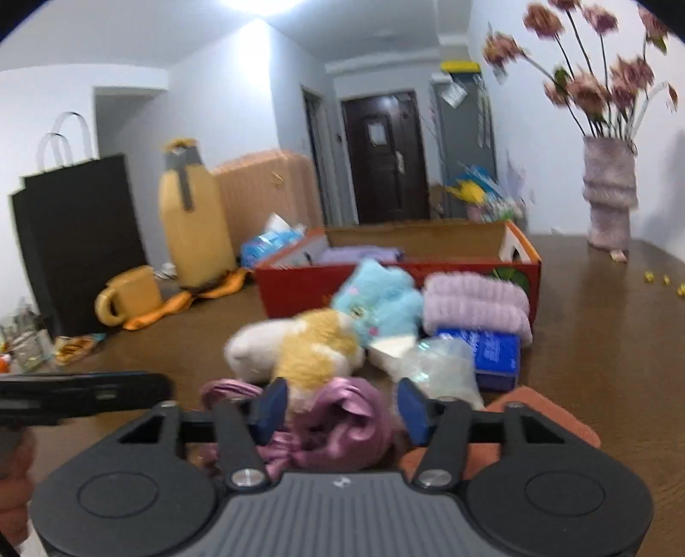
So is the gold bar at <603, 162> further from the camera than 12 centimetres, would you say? Not in frame
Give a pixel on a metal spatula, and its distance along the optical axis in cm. Not in the image
What's the 3D distance the pink satin cloth at <342, 419> to the point at <432, 197>, in cm? 447.7
Find the brown wooden table and give the pixel. <599, 335>
What's the depth of the red box at <298, 289> in this frame, in cm? 36.4
